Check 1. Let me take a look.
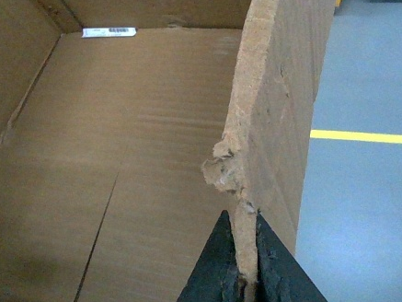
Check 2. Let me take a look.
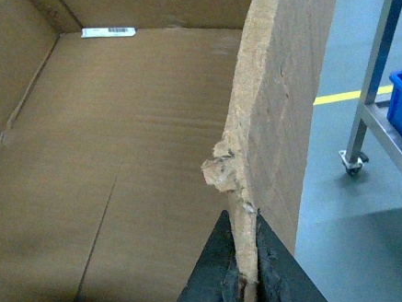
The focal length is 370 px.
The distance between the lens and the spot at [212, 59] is 35.1cm.
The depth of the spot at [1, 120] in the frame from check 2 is 36.3cm.
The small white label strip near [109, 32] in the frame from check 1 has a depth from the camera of 40.1cm.
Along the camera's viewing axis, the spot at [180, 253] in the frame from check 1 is 27.6cm out.
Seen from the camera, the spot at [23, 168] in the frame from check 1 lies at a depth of 34.6cm.
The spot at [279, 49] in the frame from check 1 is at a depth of 11.3cm.
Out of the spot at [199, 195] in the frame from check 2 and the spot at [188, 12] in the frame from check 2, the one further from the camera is the spot at [188, 12] in the frame from check 2.
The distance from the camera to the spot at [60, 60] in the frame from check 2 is 40.5cm.
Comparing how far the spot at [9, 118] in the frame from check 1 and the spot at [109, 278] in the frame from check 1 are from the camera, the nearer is the spot at [109, 278] in the frame from check 1.
